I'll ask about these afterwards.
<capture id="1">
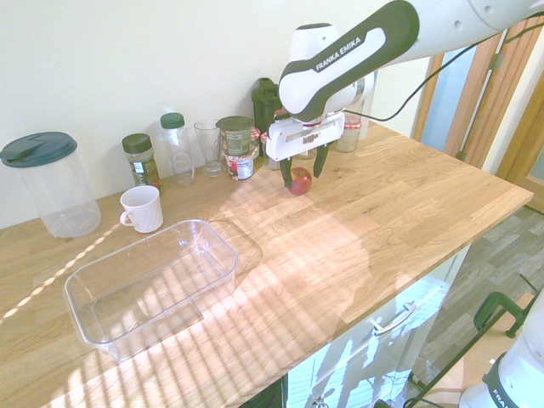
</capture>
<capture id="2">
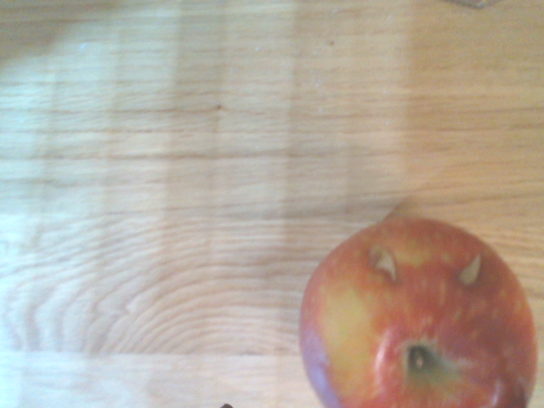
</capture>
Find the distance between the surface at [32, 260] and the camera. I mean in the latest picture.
Roughly 241mm.
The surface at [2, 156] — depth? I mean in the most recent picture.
About 242mm.
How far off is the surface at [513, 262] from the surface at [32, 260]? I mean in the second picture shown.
approx 220mm
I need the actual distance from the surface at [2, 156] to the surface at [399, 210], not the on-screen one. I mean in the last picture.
Approximately 186mm.
